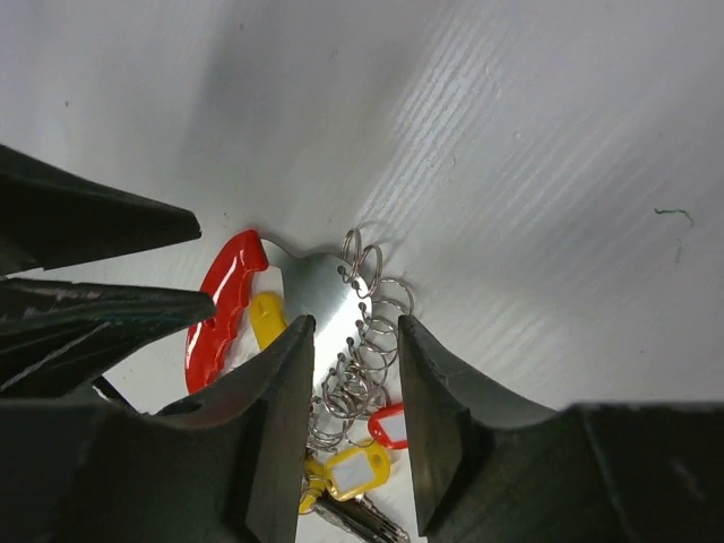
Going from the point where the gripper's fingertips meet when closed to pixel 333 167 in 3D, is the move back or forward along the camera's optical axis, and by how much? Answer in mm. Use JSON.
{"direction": "forward", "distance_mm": 27}

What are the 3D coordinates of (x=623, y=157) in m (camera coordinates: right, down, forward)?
(0.079, -0.035, 0.132)

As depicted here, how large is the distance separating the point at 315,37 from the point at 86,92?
140 mm

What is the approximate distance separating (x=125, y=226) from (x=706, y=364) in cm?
20.5

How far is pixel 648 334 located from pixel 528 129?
78mm

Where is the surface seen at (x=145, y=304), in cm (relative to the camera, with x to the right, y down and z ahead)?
(-6.8, 1.0, 13.9)

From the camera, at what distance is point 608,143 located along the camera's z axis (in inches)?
5.21

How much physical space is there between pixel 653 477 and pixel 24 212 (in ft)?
0.57

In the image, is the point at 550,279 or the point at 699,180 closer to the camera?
the point at 699,180

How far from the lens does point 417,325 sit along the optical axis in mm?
132

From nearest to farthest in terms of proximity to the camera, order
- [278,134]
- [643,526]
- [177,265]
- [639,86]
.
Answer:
[643,526] < [639,86] < [278,134] < [177,265]

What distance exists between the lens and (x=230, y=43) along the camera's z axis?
0.585ft

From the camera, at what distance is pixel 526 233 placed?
152 millimetres

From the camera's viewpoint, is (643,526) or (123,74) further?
(123,74)

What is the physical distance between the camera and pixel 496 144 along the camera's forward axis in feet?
0.48

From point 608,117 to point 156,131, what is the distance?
193 millimetres

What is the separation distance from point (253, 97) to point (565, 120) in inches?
4.73

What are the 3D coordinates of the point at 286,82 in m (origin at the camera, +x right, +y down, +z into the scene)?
(-0.030, -0.075, 0.173)

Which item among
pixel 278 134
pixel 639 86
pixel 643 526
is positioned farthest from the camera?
pixel 278 134

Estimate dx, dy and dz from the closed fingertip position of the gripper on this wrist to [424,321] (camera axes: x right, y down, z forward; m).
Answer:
(0.028, 0.003, 0.033)

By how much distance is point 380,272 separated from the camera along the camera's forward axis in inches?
7.23

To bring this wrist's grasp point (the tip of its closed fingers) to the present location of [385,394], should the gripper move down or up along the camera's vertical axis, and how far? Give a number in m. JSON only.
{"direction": "down", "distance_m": 0.039}

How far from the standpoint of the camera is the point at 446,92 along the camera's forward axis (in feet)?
0.49

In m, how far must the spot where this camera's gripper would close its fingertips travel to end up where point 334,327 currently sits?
0.05

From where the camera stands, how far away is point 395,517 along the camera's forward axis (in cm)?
23.1

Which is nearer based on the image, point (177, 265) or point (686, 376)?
point (686, 376)

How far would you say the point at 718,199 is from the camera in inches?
4.92
